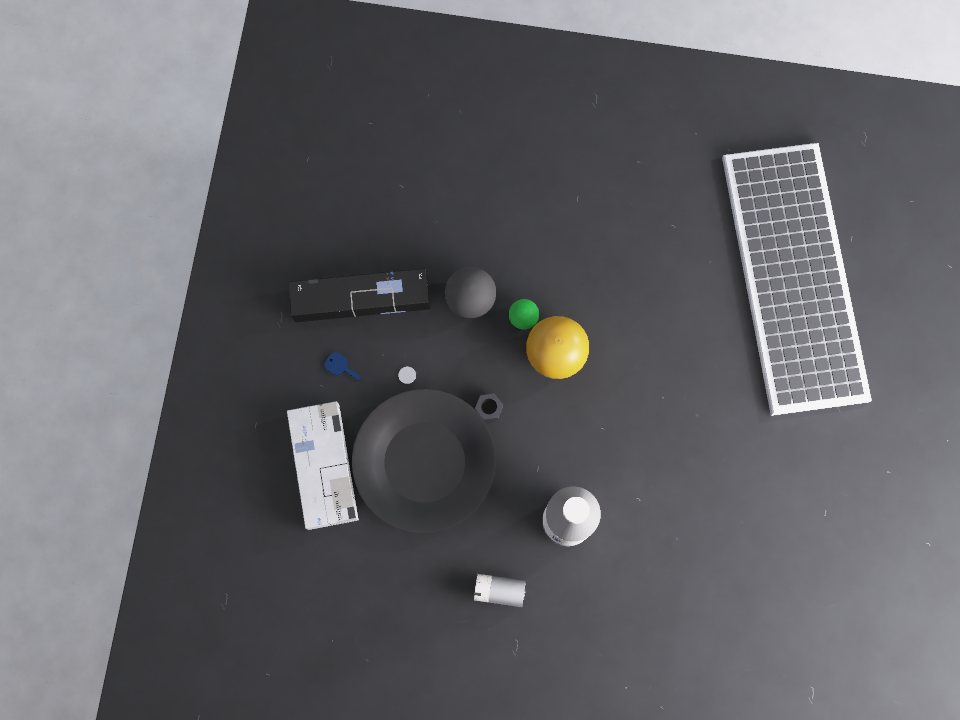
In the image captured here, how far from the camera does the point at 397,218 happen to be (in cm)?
164.4

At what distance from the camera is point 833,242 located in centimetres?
161.9

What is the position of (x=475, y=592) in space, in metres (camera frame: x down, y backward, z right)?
(0.287, -1.509, -0.006)

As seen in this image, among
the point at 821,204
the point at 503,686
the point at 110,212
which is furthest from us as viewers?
the point at 110,212

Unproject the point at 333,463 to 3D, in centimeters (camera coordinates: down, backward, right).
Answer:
(13.1, -154.4, -18.5)

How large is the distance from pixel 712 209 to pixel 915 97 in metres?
0.328

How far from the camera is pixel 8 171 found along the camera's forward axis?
7.623 feet

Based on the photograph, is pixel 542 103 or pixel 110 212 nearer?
pixel 542 103

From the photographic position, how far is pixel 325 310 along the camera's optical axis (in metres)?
1.579

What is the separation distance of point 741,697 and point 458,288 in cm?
62.0

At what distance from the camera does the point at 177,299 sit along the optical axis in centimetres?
226.9

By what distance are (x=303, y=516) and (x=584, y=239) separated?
0.520m

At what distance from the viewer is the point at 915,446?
62.04 inches

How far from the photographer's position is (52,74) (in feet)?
7.759

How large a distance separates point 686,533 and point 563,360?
27.2cm

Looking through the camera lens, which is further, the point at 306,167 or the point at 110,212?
the point at 110,212

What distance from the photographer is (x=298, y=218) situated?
1.644 m

